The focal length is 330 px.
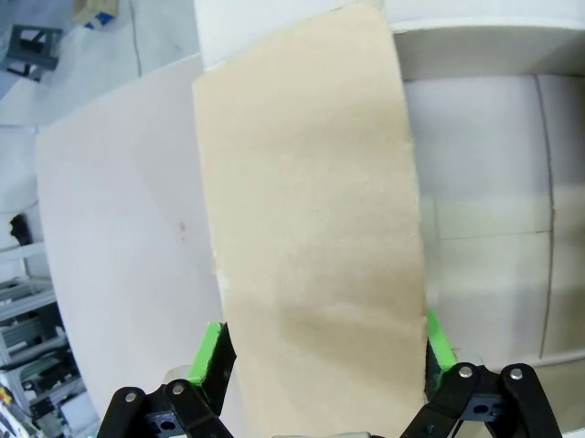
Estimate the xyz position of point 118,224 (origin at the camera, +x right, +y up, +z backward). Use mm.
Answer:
(-208, 0, -359)

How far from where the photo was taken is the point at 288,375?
0.17 meters

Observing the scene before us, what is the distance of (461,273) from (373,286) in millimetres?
146

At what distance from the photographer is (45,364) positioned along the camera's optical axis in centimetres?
156.7

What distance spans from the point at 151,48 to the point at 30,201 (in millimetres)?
1469

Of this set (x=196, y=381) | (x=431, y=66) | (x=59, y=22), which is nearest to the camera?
(x=196, y=381)

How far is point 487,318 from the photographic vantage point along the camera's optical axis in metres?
0.23

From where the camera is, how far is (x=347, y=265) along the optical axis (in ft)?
0.45

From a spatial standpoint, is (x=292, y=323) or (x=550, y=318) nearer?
(x=292, y=323)

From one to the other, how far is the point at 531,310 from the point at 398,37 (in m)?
0.23

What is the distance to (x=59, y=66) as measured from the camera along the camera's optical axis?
161.8 cm

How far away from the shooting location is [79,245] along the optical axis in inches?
15.58

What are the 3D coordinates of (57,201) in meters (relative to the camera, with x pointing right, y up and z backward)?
(-0.350, 0.034, -0.406)

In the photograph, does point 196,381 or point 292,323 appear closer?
point 196,381

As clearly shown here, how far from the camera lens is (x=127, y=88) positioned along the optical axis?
32.9 centimetres

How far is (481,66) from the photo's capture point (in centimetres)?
18.8

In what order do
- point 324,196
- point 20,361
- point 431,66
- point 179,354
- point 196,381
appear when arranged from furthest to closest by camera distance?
point 20,361 → point 179,354 → point 431,66 → point 324,196 → point 196,381

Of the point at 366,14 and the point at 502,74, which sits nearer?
the point at 366,14

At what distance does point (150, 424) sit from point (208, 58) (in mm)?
191

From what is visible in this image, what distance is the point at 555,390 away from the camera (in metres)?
0.18

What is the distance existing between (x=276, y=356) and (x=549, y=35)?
0.787 ft

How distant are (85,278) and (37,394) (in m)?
1.78

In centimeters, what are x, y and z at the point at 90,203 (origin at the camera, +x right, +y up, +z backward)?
(-26.3, 2.7, -37.5)
